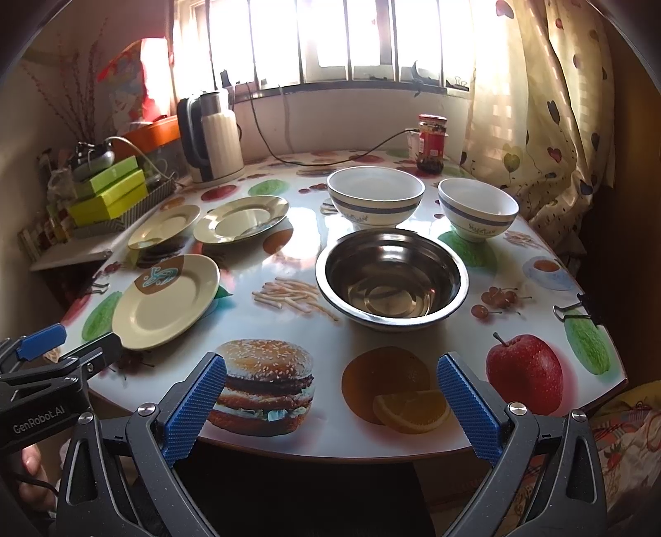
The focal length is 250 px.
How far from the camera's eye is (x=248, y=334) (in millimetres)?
209

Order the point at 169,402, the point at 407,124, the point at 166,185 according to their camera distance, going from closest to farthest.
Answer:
1. the point at 169,402
2. the point at 166,185
3. the point at 407,124

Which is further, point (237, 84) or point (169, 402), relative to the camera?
point (237, 84)

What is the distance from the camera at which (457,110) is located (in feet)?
1.88

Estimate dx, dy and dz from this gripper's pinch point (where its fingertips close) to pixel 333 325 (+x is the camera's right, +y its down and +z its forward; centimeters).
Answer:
(0.2, 0.1, 8.2)

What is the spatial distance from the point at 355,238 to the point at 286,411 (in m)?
0.17

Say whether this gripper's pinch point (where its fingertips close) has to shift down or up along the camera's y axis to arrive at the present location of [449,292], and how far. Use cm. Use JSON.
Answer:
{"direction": "up", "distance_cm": 2.7}

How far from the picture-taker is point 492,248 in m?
0.28

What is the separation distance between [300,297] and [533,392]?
0.23m

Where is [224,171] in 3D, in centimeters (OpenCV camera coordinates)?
(-25.3, -26.1, 53.2)

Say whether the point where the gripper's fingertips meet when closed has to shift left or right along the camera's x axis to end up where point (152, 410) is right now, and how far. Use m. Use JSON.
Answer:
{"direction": "left", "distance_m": 0.060}

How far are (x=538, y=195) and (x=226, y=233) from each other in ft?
2.36

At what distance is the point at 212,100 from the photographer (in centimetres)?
43.1

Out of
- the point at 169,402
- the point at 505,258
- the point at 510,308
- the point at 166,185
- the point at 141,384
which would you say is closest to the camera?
the point at 169,402

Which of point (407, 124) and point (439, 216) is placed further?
point (407, 124)

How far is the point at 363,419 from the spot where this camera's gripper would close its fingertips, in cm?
6.2

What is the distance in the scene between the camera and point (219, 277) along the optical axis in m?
0.25

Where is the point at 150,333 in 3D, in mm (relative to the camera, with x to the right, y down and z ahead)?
(-182, 54, 207)

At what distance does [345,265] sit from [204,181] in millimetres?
485

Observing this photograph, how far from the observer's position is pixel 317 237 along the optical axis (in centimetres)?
31.6

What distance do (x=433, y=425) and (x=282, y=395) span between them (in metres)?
0.11

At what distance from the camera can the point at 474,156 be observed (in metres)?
0.56

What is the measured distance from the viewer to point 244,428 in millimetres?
146

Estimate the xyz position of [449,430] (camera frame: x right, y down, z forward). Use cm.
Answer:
(7.9, 10.0, 13.4)

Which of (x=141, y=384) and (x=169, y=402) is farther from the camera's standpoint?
(x=141, y=384)

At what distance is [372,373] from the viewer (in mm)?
175

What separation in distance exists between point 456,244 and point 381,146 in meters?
0.53
